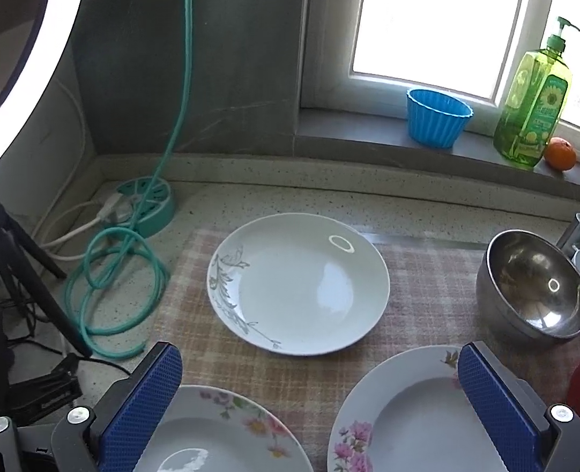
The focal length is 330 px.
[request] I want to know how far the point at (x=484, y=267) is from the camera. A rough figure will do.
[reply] It's about 28 cm away.
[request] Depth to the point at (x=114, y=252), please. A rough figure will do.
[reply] 41 cm.
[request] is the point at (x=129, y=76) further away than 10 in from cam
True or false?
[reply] true
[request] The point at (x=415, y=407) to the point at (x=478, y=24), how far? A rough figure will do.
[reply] It's about 60 cm.
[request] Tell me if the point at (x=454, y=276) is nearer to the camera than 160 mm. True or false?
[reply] false
